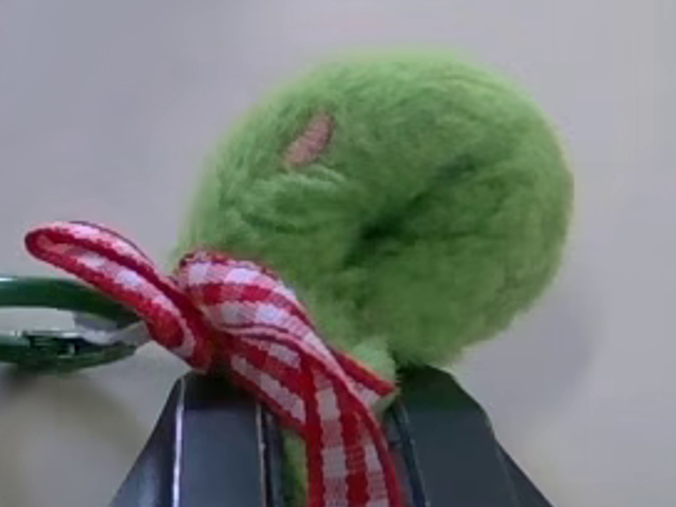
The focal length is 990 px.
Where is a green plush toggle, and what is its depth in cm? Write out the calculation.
Position in the image: (403, 202)
Edge pixels: (257, 109), (540, 290)
Size in the image = √((540 − 257)² + (290 − 109)²) = 336 px
Real size ≈ 3.3 cm
Distance = focal length × real size ÷ size in the image = 990 × 3.3 ÷ 336 = 9.7 cm
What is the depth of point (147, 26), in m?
0.141
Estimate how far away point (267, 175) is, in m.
0.091
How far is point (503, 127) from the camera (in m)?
0.091
